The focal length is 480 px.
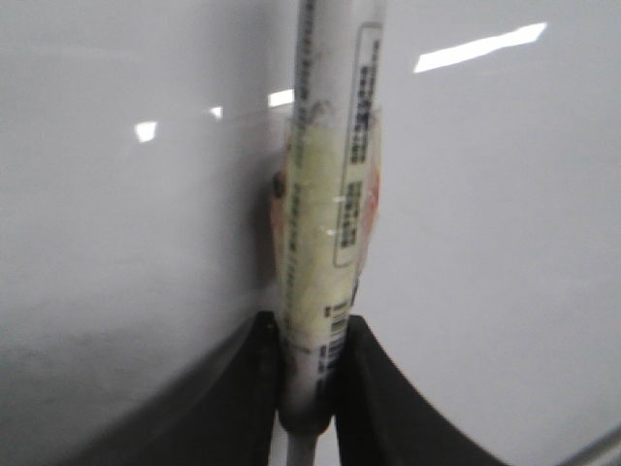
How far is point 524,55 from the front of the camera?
0.482 ft

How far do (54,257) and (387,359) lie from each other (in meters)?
0.076

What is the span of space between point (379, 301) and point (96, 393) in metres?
0.083

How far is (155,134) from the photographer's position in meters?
0.110

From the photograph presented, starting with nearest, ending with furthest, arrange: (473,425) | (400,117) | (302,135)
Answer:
(302,135) → (400,117) → (473,425)

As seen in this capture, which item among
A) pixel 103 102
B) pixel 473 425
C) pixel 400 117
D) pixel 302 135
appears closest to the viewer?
pixel 302 135

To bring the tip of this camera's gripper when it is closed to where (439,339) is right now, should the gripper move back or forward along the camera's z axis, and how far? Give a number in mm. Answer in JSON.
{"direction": "forward", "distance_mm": 49}

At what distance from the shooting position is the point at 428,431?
0.233 feet

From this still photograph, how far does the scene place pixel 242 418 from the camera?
72mm

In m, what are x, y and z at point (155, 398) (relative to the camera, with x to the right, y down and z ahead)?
(-0.041, 0.049, 0.129)

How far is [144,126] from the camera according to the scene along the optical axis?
0.357 feet

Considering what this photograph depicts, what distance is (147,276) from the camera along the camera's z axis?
11.8 centimetres

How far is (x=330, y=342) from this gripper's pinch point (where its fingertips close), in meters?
0.026

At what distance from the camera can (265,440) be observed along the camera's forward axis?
0.070 meters

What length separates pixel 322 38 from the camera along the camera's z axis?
0.073m

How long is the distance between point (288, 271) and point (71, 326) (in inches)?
2.39

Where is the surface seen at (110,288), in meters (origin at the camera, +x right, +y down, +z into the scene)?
(-0.048, 0.018, 0.116)

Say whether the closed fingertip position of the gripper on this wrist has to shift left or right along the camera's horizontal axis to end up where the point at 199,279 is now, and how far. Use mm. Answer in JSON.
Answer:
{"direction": "left", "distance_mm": 29}

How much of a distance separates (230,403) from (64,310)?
0.058 m

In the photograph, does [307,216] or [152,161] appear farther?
[152,161]

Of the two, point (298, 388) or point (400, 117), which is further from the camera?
point (400, 117)

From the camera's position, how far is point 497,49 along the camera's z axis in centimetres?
14.2

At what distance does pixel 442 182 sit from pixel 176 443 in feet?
0.361

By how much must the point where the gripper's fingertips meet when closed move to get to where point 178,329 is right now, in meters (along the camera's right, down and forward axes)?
(-0.034, -0.003, 0.009)

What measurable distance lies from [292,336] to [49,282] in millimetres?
59

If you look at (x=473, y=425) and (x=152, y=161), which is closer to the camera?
(x=152, y=161)

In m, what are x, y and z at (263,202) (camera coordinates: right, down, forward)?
(-0.012, -0.003, 0.125)
